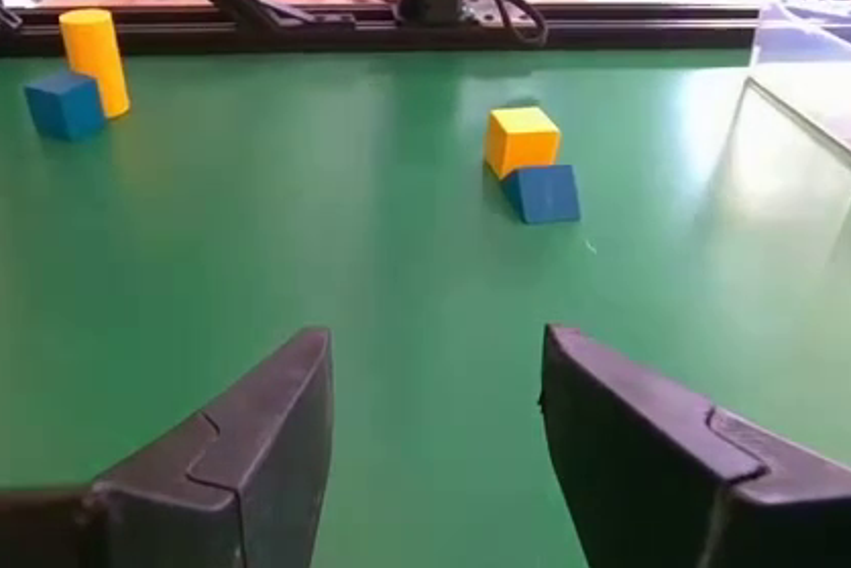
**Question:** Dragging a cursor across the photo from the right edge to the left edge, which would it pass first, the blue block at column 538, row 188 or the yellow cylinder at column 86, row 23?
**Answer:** the blue block

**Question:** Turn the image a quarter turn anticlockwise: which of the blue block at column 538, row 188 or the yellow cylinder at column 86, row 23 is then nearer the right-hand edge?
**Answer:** the blue block

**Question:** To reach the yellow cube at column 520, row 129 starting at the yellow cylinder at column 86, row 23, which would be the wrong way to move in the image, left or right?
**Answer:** left

